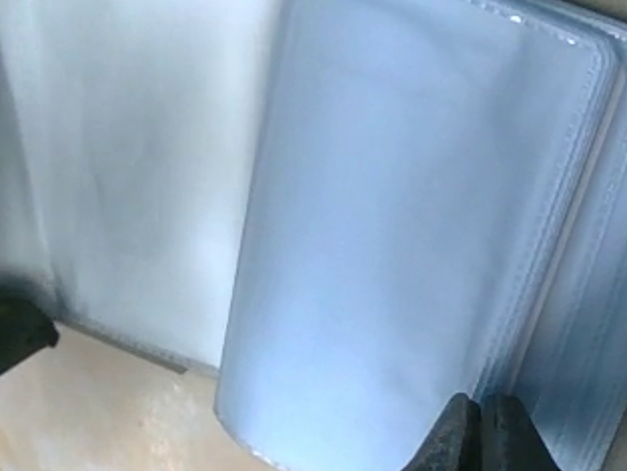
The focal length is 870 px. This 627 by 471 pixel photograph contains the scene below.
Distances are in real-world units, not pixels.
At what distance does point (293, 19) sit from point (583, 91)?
0.048 meters

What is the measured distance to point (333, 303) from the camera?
15.0 cm

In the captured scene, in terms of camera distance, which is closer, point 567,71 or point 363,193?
point 567,71

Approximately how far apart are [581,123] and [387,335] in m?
0.050

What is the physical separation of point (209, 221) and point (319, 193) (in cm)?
3.1

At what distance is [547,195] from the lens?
124 mm

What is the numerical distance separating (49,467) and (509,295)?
0.166 meters

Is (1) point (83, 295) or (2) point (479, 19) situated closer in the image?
(2) point (479, 19)

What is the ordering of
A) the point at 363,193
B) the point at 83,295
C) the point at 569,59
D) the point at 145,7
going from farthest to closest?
the point at 83,295
the point at 145,7
the point at 363,193
the point at 569,59

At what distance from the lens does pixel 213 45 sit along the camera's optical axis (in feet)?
0.515

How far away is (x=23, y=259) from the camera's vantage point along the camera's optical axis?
0.200 m

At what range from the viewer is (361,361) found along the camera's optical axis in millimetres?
151

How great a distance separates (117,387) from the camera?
0.223m

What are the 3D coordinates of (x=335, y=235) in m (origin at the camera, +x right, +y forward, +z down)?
(0.004, 0.146, 0.000)

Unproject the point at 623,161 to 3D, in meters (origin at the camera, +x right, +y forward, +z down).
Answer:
(0.044, 0.119, -0.011)

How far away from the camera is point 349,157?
0.140 meters

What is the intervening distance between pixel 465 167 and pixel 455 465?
0.047 m

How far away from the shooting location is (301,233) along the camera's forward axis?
150 mm

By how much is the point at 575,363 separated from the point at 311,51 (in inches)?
2.52

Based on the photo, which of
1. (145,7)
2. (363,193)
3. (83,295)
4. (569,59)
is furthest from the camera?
(83,295)

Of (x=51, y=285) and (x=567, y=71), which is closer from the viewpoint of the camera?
(x=567, y=71)

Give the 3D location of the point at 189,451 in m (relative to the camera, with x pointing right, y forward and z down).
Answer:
(-0.028, 0.213, 0.051)

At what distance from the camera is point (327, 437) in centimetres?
15.9
